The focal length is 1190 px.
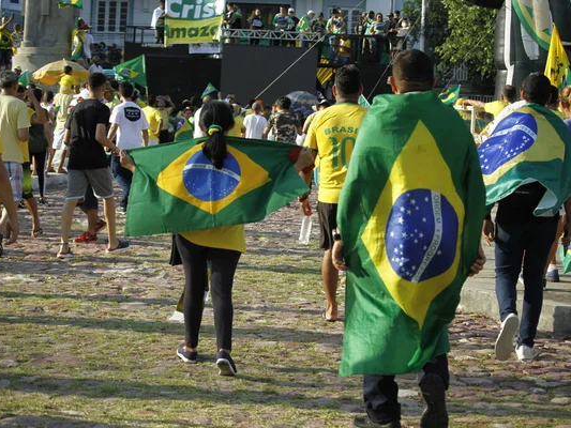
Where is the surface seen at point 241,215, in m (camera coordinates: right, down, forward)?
(-0.28, 0.01, 7.51)

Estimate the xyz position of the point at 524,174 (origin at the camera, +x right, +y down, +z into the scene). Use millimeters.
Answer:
(1579, -258, 7860)

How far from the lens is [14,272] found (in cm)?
1150

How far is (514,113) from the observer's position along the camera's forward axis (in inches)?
316

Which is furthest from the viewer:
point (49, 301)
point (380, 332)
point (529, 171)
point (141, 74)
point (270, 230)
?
point (141, 74)

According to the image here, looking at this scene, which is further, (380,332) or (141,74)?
(141,74)

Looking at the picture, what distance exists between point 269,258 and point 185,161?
5532 millimetres

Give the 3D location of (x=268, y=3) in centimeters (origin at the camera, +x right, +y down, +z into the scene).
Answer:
(-90, -1100, 6203)

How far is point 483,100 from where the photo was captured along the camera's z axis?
136ft

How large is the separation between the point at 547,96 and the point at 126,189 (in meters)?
8.53

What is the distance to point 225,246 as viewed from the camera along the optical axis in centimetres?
751

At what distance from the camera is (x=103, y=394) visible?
22.2 feet

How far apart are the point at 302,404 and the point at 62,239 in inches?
258

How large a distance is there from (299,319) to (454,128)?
13.5 ft

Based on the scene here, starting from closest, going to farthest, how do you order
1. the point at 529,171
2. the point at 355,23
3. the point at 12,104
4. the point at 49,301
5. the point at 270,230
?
the point at 529,171 → the point at 49,301 → the point at 12,104 → the point at 270,230 → the point at 355,23

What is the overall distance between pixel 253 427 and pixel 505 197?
8.55 feet

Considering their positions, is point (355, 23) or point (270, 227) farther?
point (355, 23)

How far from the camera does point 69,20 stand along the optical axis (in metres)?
36.3

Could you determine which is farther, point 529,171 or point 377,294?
point 529,171

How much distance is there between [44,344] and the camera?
8.15 metres

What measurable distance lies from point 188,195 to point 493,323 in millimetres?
3158

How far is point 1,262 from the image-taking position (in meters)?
12.1

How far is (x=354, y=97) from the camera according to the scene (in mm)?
9059
